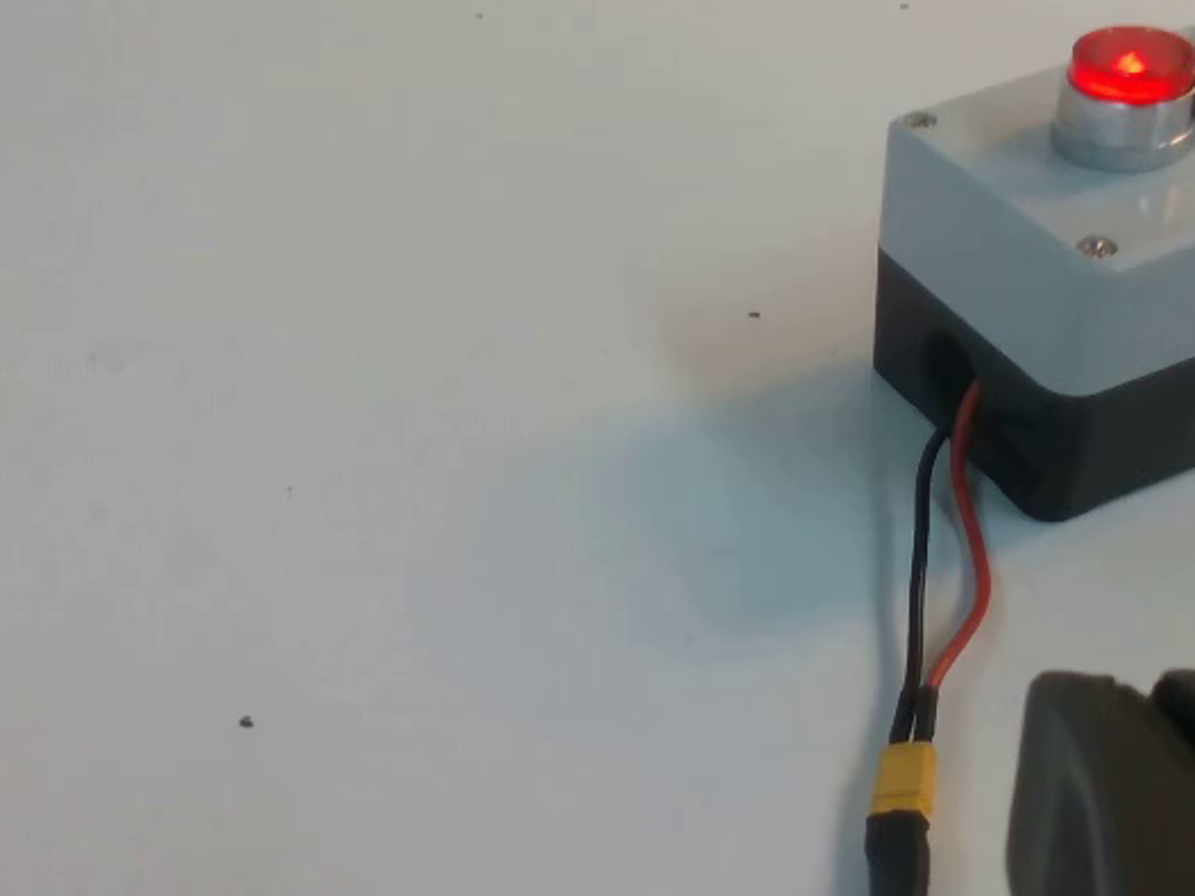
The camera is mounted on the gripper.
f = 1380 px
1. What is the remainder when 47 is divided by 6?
The remainder is 5.
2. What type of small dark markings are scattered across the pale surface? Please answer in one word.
Specks
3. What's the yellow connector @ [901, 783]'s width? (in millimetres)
10 millimetres
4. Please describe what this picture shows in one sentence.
The picture shows a grey and black box with a glowing red button on a pale surface, with a black wire and a red wire leading from it to a yellow connector, and part of a dark object at the lower right edge.
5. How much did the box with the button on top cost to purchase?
The purchase price of the box cannot be determined from the photo.
